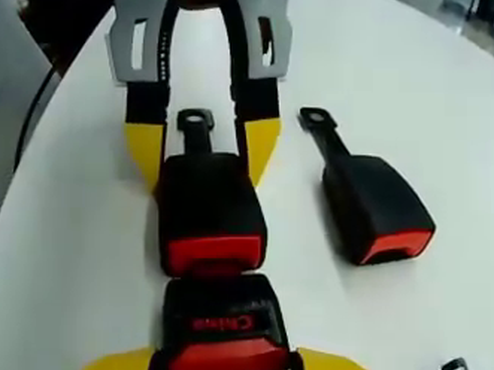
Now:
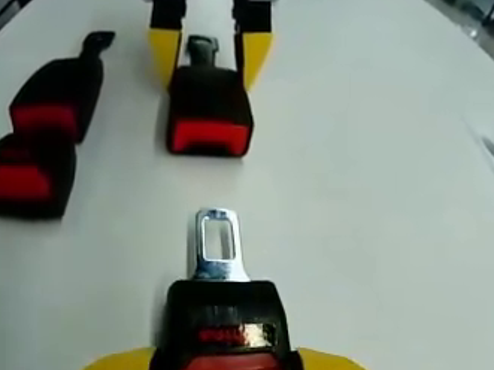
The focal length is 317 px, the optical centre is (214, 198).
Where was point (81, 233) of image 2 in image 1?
out of view
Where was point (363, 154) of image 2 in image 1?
[480, 217]
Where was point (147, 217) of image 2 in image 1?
[360, 343]
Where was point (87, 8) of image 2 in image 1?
hidden
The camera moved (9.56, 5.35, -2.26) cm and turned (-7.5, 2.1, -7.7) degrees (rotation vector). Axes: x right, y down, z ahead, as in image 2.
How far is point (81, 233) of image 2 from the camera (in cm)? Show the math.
Same point in image 1: out of view, so can't triangulate
Estimated depth ~ 15.7 cm
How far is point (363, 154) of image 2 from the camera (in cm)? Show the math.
Same point in image 1: (480, 217)
Lens distortion: too large to triangulate
Estimated depth ~ 22.7 cm
